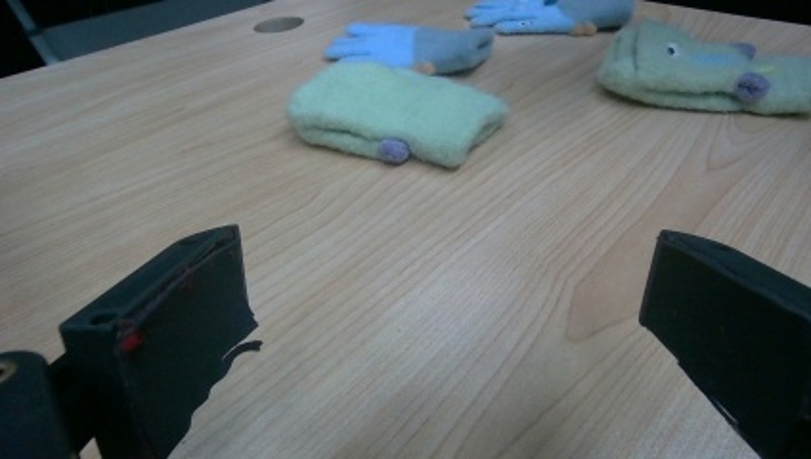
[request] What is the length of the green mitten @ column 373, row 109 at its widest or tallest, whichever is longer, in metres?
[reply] 0.109m
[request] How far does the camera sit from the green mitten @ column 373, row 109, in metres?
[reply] 0.221m
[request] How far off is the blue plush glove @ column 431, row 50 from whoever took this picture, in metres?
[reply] 0.298m
